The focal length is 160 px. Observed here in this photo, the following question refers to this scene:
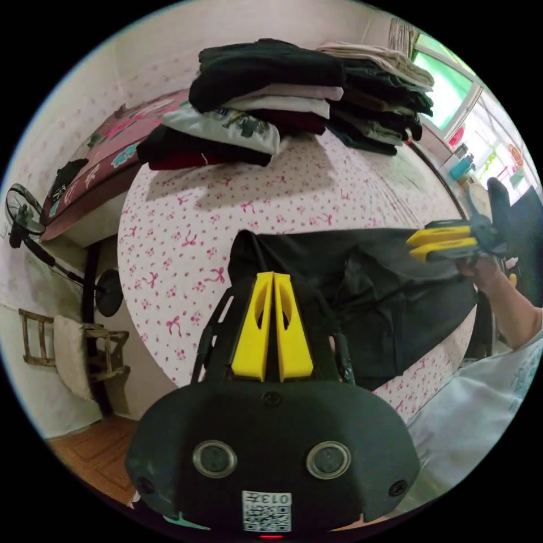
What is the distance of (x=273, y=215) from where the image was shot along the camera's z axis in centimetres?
26.7

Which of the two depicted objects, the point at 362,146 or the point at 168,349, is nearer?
the point at 168,349

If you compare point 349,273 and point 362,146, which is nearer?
point 349,273

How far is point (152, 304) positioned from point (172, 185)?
9.84 inches

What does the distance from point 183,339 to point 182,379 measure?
0.06 metres

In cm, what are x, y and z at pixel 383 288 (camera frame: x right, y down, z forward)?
(19.1, 2.2, 23.7)

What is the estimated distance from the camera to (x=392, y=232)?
281 millimetres

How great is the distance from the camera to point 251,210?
10.49 inches

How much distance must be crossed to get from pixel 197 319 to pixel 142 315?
101mm

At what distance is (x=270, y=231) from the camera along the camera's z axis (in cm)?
25.7

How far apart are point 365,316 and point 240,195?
30.1 centimetres

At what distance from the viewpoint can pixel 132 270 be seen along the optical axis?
8.45 inches

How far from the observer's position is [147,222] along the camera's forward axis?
0.24 meters

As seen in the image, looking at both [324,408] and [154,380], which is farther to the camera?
[154,380]

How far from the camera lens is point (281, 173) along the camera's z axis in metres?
0.30

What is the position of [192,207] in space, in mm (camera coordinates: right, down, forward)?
(-152, -127, 258)

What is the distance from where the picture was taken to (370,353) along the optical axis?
0.20 meters

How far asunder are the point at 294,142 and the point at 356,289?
41.1cm

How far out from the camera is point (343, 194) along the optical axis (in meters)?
0.30

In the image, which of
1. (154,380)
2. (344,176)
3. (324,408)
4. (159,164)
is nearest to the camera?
(324,408)

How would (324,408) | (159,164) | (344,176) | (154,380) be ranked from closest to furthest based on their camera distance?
(324,408) < (154,380) < (159,164) < (344,176)

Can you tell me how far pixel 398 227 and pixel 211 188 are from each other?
16.70 inches

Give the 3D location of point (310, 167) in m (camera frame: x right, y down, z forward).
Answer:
(0.086, -0.255, 0.318)
